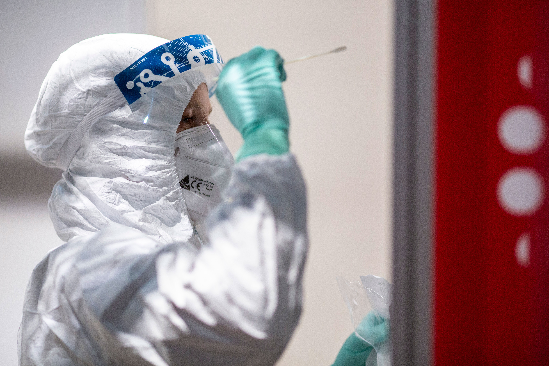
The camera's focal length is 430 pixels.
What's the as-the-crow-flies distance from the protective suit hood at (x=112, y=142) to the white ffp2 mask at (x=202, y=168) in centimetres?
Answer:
12.3
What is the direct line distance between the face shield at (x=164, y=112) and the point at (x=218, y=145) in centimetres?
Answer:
8.5
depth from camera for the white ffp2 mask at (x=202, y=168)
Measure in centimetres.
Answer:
59.9
